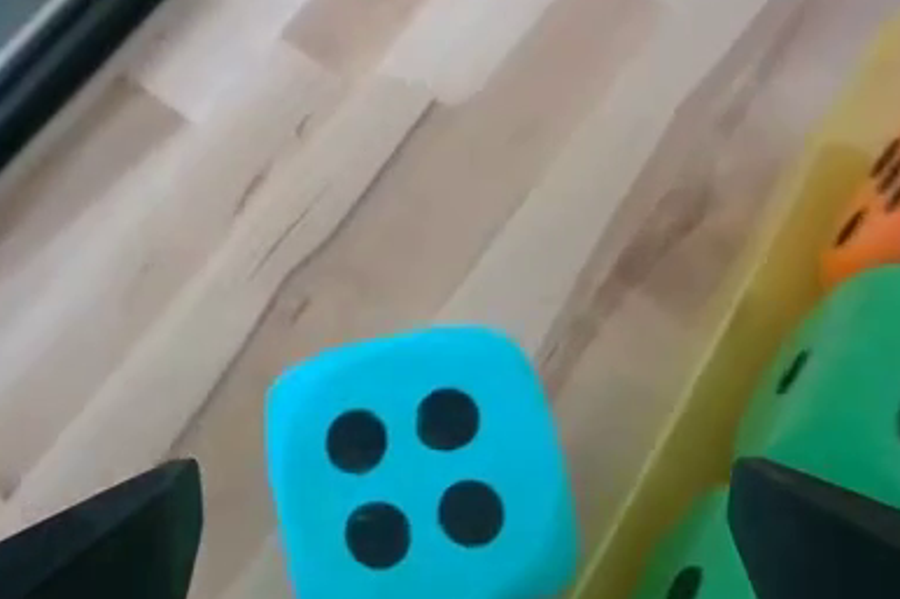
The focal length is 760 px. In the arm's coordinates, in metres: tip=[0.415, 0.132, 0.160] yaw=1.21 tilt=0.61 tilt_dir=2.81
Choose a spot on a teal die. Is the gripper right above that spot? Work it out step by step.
Teal die: pixel (418, 464)
Going straight down, the gripper lands at: (449, 519)
Gap right in the picture ≈ -0.008 m
Gap up in the picture ≈ 0.014 m
Picture right, in the arm's axes = (cos(yaw), sin(yaw)) = (cos(1.21), sin(1.21)) = (0.353, 0.936)
Picture up, in the arm's axes = (-sin(yaw), cos(yaw)) = (-0.936, 0.353)
Move = gap right × picture right + gap up × picture up = -0.008 × (0.353, 0.936) + 0.014 × (-0.936, 0.353) = (-0.016, -0.003) m
Target = tip + move = (0.415, 0.132) + (-0.016, -0.003) = (0.399, 0.129) m
Length of the move = √((-0.016)² + (-0.003)²) = 0.016 m
Lined up (within 0.02 m)? 0.016 < 0.02, so yes
